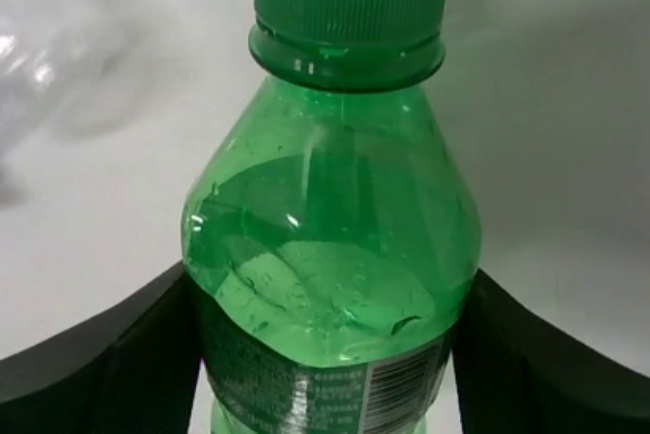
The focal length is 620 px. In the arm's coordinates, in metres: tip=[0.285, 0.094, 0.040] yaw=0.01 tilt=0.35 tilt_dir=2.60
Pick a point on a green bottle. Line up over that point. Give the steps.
Green bottle: pixel (331, 227)
Going straight down, the gripper lands at: (369, 188)
Offset right in the image ≈ 0.011 m (measured parallel to the ground, though from here the point appears left of the landing spot)
Offset up in the image ≈ 0.042 m (measured parallel to the ground, though from here the point appears below the landing spot)
Image right, in the arm's axes = (cos(yaw), sin(yaw)) = (cos(0.01), sin(0.01)) = (1.000, 0.010)
Image up, in the arm's axes = (-sin(yaw), cos(yaw)) = (-0.010, 1.000)
Move = offset right × image right + offset up × image up = 0.011 × (1.000, 0.010) + 0.042 × (-0.010, 1.000) = (0.011, 0.042) m
Target = tip + move = (0.285, 0.094) + (0.011, 0.042) = (0.296, 0.136) m
Distance to move = √(0.011² + 0.042²) = 0.043 m
Already lined up (within 0.02 m)? 0.043 ≥ 0.02, so no
